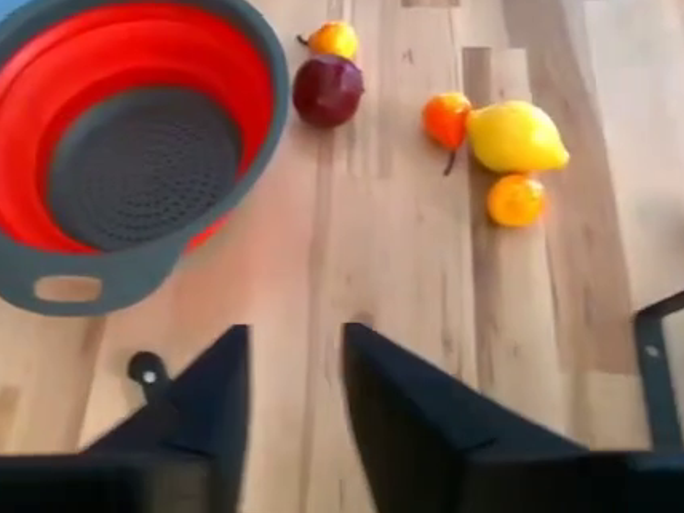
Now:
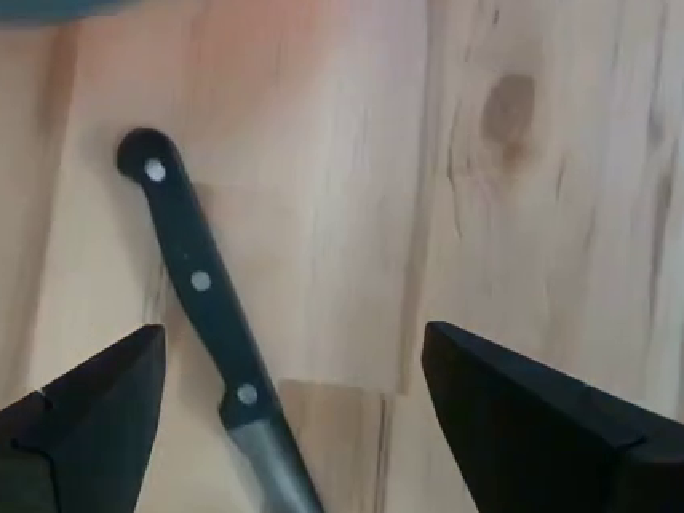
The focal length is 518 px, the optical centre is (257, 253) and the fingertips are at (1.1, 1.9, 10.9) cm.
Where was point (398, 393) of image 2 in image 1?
out of view
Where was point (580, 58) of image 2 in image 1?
[399, 302]
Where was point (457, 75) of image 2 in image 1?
[327, 315]
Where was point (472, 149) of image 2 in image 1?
[338, 355]
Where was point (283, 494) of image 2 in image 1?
out of view
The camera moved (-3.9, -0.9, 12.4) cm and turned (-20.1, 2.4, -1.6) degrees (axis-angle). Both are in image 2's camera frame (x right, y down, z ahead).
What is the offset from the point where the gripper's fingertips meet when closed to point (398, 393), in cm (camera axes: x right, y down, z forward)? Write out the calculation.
Match in image 1: out of view, so can't triangulate
Depth by eye ≈ 17.4 cm
Right of the camera = (x - centre x) · depth / focal length = (398 - 257) · 17.4 / 518 = 4.7 cm
Down from the camera = (y - centre y) · depth / focal length = (393 - 253) · 17.4 / 518 = 4.7 cm
From the fingertips = (right, down, depth) - fingertips = (4.7, 4.7, 17.4) - (1.1, 1.9, 10.9) = (3.6, 2.8, 6.5) cm
Would closing now pinch that exact spot? no
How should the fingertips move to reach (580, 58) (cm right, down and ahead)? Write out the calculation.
Match in image 1: (399, 302)
Lens distortion: small
Without the rotation = (399, 302) rotated by (20.1, -2.4, 1.6) degrees = (380, 121)
Shift in x = 380 - 580 = -200 px
Pixels from centre = 380 - 257 = 123 px
Depth = (focal length · move right - pixels from centre · move ahead) / shift = (518 · (-3.9) - 123 · 12.4) / (-200) = (-2020.2 - 1525.2) / (-200) = -3545.4 / (-200) = 17.7 cm
Right of the camera = (x - centre x) · depth / focal length = (580 - 257) · 17.7 / 518 = 11.0 cm
Down from the camera = (y - centre y) · depth / focal length = (58 - 253) · 17.7 / 518 = -6.7 cm
From the fingertips = (right, down, depth) - fingertips = (11.0, -6.7, 17.7) - (1.1, 1.9, 10.9) = (9.9, -8.6, 6.8) cm
Would closing now pinch that exact spot? no
